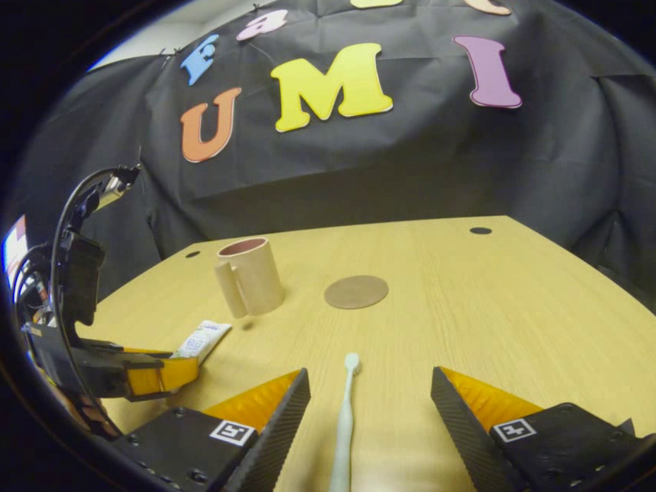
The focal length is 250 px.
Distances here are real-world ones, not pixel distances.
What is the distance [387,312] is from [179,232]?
99.7 centimetres

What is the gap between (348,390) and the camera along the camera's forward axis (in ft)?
0.538

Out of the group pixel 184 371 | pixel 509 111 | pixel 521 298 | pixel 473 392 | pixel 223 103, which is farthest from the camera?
pixel 223 103

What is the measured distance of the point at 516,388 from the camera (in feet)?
0.395

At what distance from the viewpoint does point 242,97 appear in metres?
0.690

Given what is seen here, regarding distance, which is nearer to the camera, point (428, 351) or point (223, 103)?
point (428, 351)

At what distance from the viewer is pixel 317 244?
0.587m

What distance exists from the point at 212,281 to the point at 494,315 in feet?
1.630

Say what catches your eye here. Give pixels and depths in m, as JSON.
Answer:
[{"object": "pale toothbrush", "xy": [344, 434], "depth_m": 0.123}]

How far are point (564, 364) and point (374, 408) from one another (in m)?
0.176

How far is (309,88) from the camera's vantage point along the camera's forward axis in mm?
606

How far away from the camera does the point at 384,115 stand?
559 mm

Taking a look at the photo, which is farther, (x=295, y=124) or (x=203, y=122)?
(x=203, y=122)

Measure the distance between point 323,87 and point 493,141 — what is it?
19.84 inches

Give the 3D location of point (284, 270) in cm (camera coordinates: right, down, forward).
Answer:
(-8.3, 5.1, 46.2)

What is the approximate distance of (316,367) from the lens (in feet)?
0.682

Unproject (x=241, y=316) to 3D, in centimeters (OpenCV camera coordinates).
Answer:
(-11.0, 9.5, 28.3)

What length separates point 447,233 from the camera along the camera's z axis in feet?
1.645
